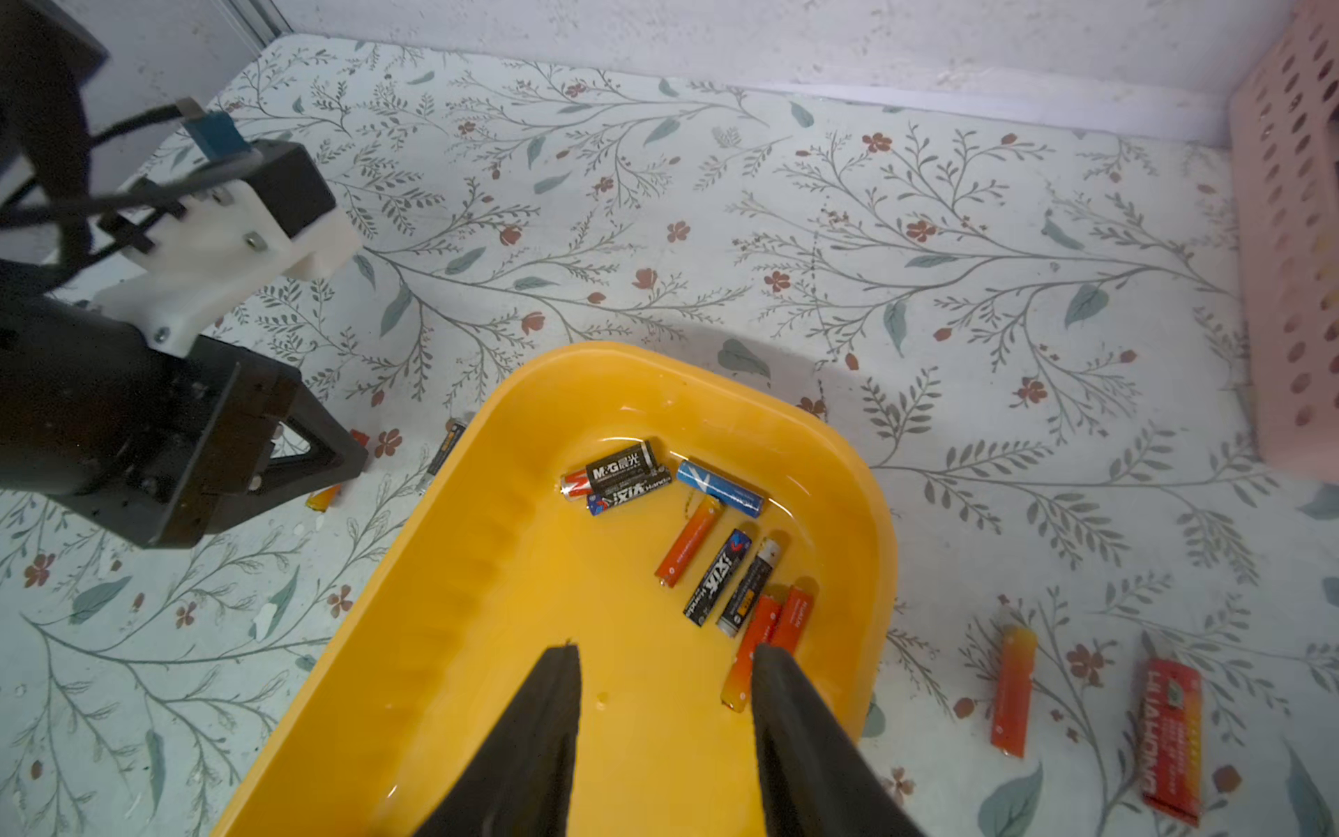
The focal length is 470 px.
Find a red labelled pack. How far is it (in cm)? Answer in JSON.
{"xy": [1173, 738], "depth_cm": 16.7}
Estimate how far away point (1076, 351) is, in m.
0.242
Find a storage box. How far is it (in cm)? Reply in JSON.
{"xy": [448, 616], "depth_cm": 20.7}
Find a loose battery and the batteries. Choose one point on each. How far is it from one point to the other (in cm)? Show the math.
Loose battery: at (1011, 692), depth: about 18.1 cm
Batteries: at (692, 540), depth: about 22.0 cm
Difference in the image plane: about 13.0 cm
Depth difference = 22.0 - 18.1 = 3.9 cm
Total distance = sqrt(difference in the image plane^2 + depth difference^2) = sqrt(13.0^2 + 3.9^2) = 13.6 cm
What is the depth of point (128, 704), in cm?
23.0
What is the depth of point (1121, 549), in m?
0.203
